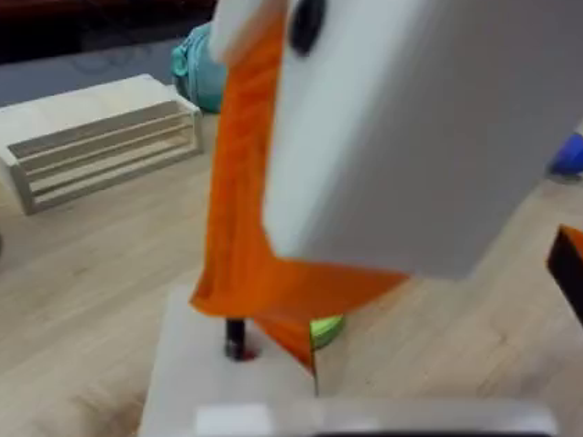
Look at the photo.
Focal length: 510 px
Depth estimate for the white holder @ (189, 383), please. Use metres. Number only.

0.119

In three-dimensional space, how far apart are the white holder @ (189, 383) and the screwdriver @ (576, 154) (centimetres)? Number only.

52.5

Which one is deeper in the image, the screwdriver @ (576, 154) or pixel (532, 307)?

screwdriver @ (576, 154)

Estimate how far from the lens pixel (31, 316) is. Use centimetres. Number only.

36.8

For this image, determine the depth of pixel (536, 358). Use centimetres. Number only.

35.1

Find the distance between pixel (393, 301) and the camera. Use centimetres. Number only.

38.9

